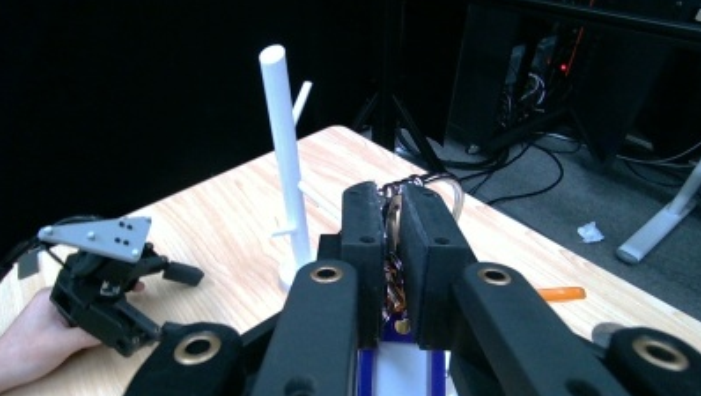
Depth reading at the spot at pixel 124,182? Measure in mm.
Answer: 978 mm
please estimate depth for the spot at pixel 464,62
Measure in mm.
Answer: 1520 mm
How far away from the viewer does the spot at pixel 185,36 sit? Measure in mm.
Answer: 919 mm
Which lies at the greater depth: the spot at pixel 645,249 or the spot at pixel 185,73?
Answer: the spot at pixel 645,249
